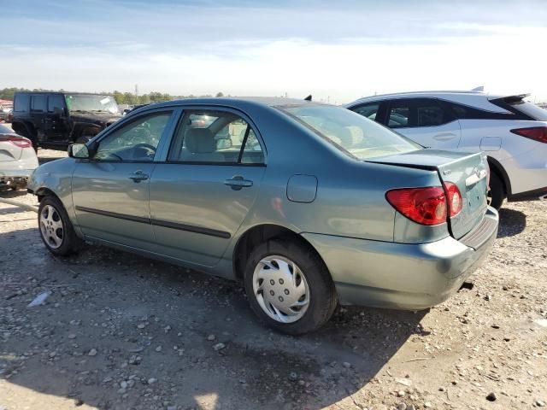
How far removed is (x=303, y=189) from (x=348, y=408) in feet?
4.20

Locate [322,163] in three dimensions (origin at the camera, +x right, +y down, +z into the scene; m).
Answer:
(0.31, -0.26, 2.83)

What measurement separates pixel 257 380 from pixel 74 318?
5.25ft

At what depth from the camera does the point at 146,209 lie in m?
3.74

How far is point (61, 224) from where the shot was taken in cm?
461

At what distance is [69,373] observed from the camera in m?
2.74

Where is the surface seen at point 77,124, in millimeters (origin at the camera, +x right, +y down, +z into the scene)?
(-5258, -2165, 12172)

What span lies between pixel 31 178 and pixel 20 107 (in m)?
9.85

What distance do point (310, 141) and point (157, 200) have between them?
1415 millimetres

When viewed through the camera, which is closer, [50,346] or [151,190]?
[50,346]

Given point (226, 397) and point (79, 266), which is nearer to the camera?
point (226, 397)

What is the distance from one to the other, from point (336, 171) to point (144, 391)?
1.70m

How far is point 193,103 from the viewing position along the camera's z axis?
3.70m

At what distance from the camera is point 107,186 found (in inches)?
159

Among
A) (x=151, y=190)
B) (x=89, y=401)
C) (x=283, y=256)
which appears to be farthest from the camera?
(x=151, y=190)

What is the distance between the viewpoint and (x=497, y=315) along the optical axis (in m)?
3.44

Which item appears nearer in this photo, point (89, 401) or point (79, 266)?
point (89, 401)

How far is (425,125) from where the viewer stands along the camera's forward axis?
20.8 feet

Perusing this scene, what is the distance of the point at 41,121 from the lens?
1266 centimetres

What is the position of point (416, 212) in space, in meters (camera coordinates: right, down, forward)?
(0.80, 0.04, 2.54)

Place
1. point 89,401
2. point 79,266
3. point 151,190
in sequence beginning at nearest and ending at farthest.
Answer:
point 89,401
point 151,190
point 79,266

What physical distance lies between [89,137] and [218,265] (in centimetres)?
1000

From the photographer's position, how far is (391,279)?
2.64 metres
